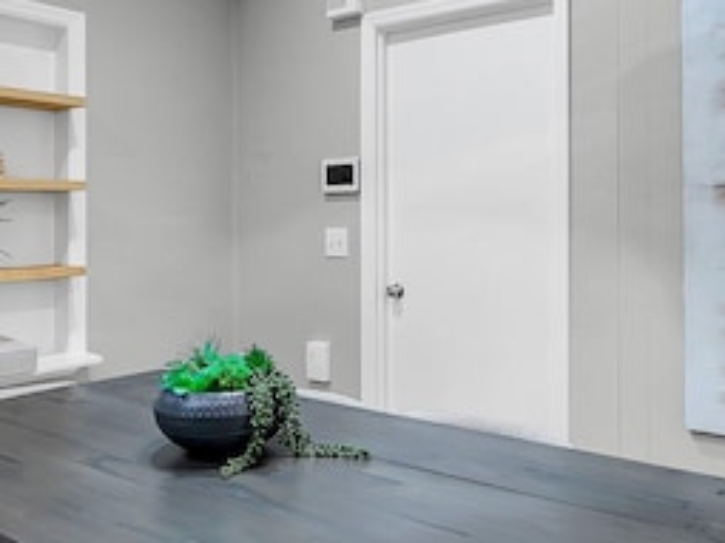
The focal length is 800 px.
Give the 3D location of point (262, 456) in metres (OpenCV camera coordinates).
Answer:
(-0.20, 0.38, 1.70)

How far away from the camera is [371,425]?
193 centimetres

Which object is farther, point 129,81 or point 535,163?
point 129,81

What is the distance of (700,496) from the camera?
1425 millimetres

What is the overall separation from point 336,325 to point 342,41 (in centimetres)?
122

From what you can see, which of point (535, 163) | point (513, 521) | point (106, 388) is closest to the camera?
point (513, 521)

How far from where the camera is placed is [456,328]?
310 cm

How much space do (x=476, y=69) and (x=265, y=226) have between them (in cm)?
130

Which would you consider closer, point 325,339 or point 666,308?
point 666,308

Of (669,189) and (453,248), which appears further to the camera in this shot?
(453,248)

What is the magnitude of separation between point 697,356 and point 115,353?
2317mm

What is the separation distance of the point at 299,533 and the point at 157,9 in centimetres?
283

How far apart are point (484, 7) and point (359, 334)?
141 cm

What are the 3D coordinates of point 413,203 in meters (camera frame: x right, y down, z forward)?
(0.21, -0.28, 3.20)

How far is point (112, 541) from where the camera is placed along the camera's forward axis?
129 centimetres

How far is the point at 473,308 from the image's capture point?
304 centimetres

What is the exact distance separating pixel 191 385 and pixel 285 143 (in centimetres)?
213

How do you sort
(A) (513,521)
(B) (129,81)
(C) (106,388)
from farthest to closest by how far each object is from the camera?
(B) (129,81), (C) (106,388), (A) (513,521)

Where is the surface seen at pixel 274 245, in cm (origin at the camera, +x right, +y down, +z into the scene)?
(-40, -13, 371)

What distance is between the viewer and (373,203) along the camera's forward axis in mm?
3293

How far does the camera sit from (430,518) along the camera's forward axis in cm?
135

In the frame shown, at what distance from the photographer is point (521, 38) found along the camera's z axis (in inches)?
112

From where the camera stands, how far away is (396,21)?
3.13m
